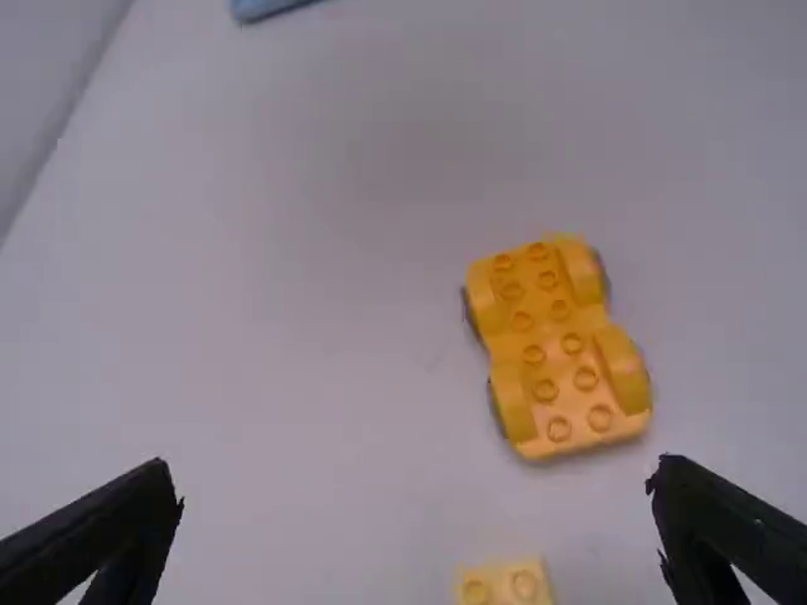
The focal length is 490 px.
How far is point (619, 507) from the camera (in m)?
0.187
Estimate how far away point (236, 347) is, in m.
0.281
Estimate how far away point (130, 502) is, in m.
0.080
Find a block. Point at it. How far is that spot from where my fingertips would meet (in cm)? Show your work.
Where the fingertips would meet: pixel (416, 485), depth: about 9.5 cm
Block: pixel (505, 586), depth: about 16.9 cm
Forward = object depth - fingertip depth = 16.9 - 9.5 = 7.4 cm
Right of the fingertips: about 3.1 cm
Down from the fingertips: about 6.2 cm
Straight-line distance = sqrt(forward^2 + right^2 + down^2) = sqrt(7.4^2 + 3.1^2 + 6.2^2) = 10.1 cm
